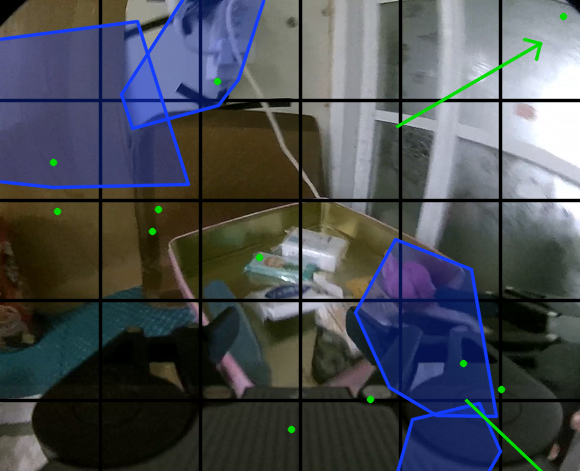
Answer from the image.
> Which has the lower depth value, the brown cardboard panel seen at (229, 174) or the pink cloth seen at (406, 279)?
pink cloth
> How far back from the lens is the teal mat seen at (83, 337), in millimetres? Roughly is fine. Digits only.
273
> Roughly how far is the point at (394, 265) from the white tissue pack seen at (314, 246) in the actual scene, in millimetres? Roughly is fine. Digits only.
129
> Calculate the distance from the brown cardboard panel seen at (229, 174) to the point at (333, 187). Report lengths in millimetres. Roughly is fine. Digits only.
259
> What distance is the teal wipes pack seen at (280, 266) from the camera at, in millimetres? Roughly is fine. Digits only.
403
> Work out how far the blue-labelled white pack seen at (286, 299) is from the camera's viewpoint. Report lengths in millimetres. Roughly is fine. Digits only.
318
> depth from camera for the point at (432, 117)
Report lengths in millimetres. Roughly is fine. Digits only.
391
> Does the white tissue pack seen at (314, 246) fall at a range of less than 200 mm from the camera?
no
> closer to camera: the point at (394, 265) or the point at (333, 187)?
point at (394, 265)
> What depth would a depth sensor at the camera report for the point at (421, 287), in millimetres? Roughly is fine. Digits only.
325
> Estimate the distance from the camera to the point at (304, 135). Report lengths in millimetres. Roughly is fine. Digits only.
479
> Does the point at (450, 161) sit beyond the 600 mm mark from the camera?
no
